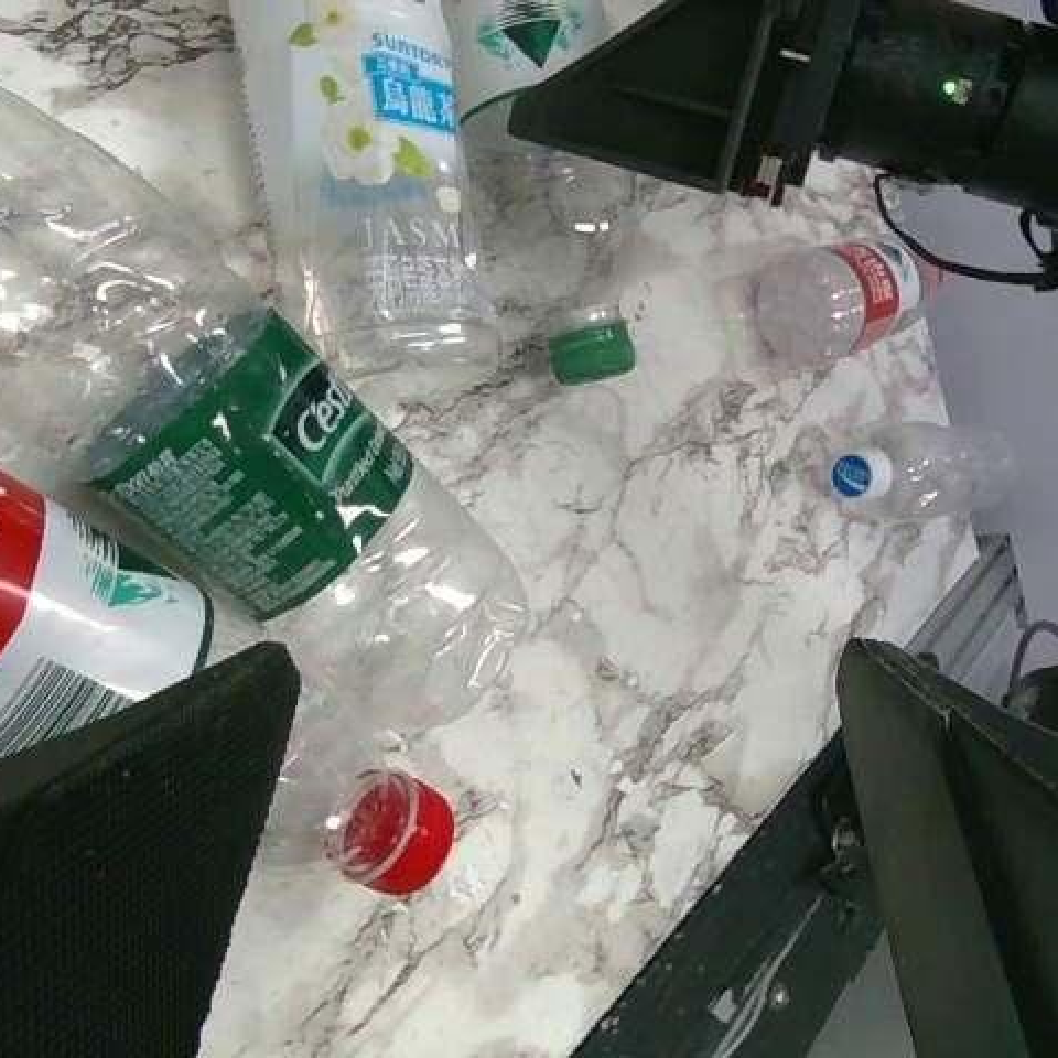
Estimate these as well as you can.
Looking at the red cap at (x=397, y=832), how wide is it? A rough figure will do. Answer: roughly 3 cm
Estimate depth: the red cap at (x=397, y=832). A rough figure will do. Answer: roughly 26 cm
